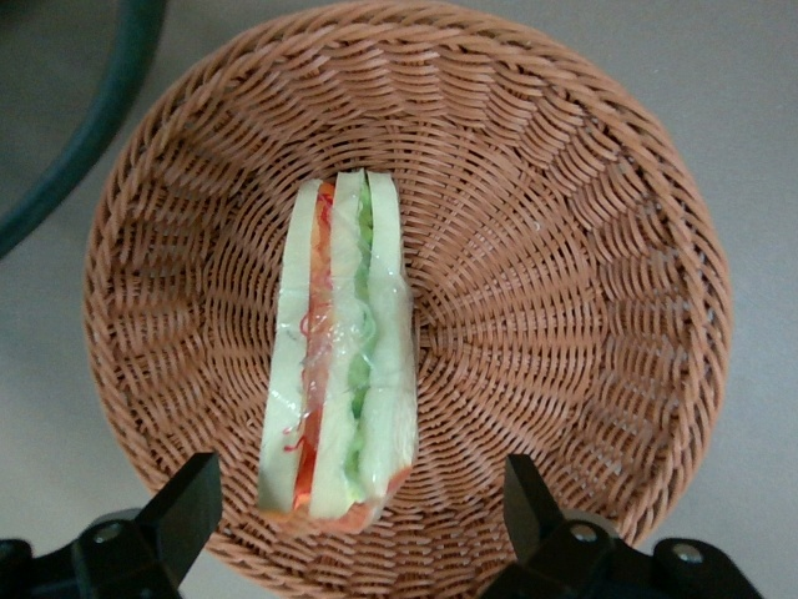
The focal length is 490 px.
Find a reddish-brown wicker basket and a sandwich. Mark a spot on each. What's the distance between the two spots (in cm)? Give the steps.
Reddish-brown wicker basket: at (574, 250), depth ~ 23.3 cm
Sandwich: at (339, 356), depth ~ 17.4 cm
Offset across the image ~ 11.5 cm
Depth offset = 23.3 - 17.4 = 5.9 cm
Straight-line distance = sqrt(offset across the image**2 + depth offset**2) = sqrt(11.5**2 + 5.9**2) = 12.9 cm
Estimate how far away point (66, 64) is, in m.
0.261
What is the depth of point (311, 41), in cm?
18.9
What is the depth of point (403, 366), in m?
0.181
